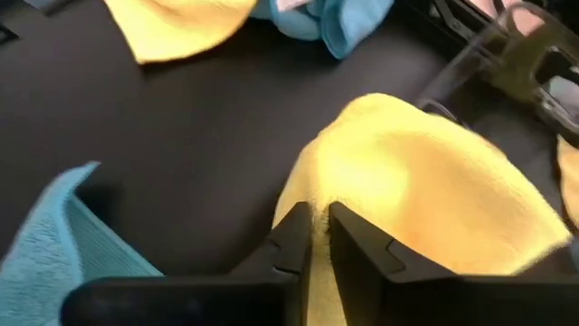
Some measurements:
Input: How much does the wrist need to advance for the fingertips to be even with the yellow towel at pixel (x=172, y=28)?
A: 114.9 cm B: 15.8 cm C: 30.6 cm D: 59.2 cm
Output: B: 15.8 cm
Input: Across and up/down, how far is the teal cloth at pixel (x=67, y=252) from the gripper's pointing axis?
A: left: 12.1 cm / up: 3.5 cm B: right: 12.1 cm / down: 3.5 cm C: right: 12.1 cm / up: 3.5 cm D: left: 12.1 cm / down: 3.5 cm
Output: D: left: 12.1 cm / down: 3.5 cm
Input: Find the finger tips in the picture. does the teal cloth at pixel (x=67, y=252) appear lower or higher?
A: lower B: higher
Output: A: lower
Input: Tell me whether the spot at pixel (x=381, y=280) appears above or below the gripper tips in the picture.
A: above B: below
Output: B: below
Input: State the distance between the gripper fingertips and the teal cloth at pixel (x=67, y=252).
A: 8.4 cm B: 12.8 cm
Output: B: 12.8 cm
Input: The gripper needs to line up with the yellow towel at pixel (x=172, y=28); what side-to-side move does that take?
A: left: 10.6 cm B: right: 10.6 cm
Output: A: left: 10.6 cm
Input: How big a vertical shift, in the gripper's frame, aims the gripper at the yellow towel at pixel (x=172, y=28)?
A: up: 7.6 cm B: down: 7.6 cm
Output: A: up: 7.6 cm
